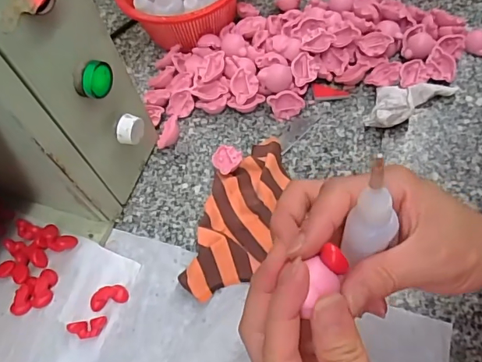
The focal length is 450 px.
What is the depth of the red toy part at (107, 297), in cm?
38.3
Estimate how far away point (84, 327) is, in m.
0.364
